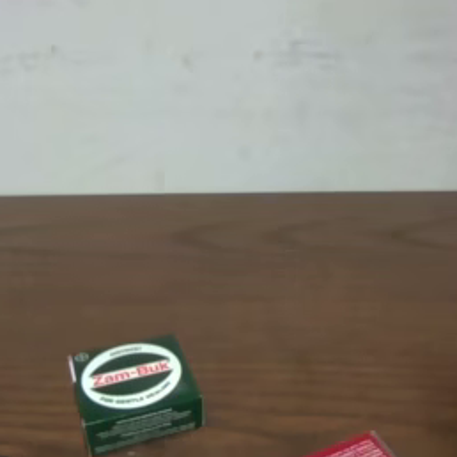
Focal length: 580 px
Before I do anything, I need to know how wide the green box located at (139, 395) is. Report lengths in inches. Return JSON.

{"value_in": 2.5}

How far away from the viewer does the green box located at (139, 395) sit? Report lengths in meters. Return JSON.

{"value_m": 0.313}

